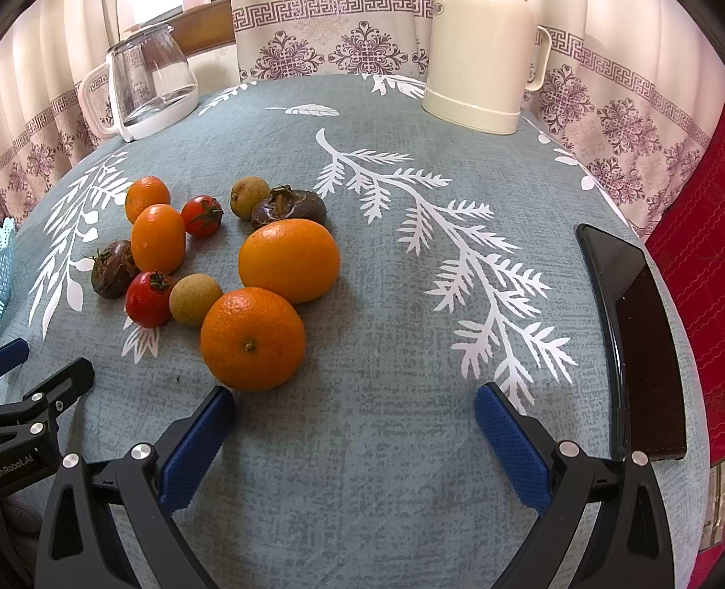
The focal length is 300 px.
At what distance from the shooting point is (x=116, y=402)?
0.10m

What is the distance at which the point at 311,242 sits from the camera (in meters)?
0.12

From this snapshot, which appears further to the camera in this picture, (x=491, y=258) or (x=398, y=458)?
(x=491, y=258)

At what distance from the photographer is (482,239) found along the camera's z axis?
16.0cm

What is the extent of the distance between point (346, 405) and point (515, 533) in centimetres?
8.6

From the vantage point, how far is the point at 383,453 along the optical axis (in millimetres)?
94

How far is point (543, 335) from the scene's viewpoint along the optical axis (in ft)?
0.41

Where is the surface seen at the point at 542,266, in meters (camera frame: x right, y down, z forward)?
(0.106, -0.017, 0.150)

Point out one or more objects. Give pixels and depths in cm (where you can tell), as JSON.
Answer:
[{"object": "larger orange", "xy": [289, 260], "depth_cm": 11.3}, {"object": "dark phone", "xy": [637, 343]}, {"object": "cream thermos", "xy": [479, 55]}]

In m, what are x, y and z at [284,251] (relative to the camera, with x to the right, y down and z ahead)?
(-0.030, -0.017, 0.112)

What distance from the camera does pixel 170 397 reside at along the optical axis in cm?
10.3

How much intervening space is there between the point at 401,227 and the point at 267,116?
0.24 meters

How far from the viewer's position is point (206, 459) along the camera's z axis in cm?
7.5

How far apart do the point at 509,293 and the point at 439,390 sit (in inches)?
2.59

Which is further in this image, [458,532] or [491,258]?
[491,258]

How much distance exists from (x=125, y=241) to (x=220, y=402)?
13.2cm

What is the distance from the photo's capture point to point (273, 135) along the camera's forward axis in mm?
243

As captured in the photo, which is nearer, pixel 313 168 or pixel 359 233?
pixel 359 233
